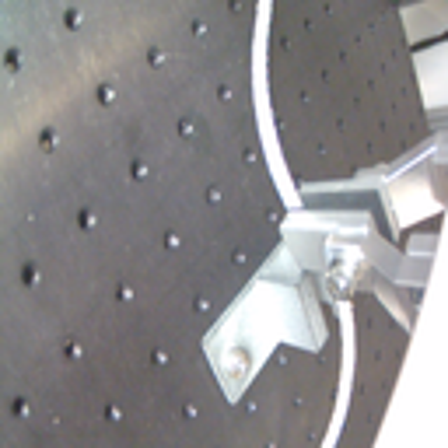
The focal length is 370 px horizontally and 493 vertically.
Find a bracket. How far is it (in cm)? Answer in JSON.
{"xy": [271, 313], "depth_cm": 16.6}
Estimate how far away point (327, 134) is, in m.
0.200
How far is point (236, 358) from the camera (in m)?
0.151
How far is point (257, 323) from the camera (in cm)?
16.3
